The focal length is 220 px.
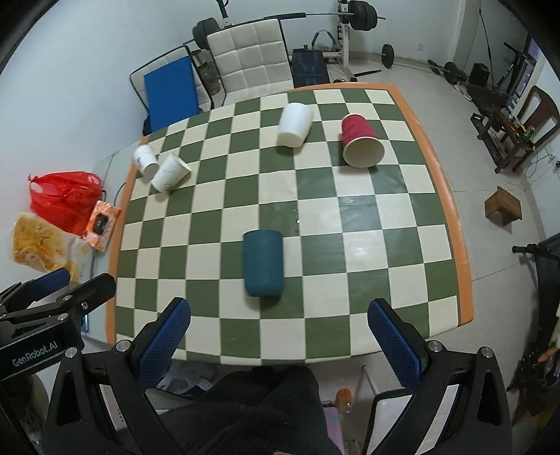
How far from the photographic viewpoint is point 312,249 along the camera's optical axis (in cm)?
39.8

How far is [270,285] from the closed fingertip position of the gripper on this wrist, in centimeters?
20.7

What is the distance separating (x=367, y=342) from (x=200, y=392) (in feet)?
3.15

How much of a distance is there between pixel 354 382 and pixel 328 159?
1.06 metres

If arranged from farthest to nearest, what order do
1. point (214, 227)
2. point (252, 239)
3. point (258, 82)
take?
1. point (258, 82)
2. point (214, 227)
3. point (252, 239)

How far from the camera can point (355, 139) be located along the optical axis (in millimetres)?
363

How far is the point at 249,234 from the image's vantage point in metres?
0.36

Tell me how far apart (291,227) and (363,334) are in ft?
0.80

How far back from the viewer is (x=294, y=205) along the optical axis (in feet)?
1.42

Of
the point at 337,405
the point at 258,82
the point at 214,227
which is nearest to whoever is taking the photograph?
the point at 214,227

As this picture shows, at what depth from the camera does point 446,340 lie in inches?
32.39

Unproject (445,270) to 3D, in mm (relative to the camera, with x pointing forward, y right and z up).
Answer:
(335, 336, -66)

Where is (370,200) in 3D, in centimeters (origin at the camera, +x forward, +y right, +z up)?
(40.7, 18.8, 7.6)

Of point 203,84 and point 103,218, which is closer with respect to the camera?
point 103,218

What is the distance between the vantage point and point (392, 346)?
0.262 ft

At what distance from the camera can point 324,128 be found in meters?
0.48

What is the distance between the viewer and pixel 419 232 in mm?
369

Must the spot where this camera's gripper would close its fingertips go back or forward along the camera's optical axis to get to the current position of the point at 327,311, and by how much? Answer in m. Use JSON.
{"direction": "forward", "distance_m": 0.231}

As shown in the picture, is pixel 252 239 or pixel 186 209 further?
pixel 186 209

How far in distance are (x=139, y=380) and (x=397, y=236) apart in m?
0.43

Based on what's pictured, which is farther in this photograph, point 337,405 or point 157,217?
point 337,405

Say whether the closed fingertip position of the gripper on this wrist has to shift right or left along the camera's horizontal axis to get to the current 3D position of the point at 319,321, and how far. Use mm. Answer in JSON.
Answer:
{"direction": "right", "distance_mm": 71}

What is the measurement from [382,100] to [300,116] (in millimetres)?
299

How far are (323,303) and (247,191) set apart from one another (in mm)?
279

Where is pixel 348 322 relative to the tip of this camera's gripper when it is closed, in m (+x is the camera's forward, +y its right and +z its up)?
(0.218, 0.123, -0.113)

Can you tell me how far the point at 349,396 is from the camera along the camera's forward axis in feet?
2.64

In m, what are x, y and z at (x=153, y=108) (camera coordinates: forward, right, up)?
(0.890, -0.695, 0.720)
